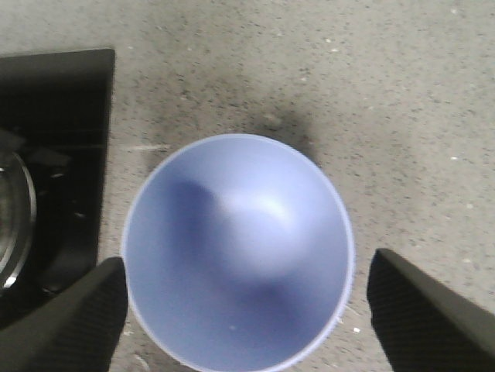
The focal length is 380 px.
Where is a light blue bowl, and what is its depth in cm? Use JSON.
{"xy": [237, 253], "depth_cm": 30.2}
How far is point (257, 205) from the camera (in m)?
0.306
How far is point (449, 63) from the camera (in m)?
0.314
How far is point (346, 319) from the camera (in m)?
0.285
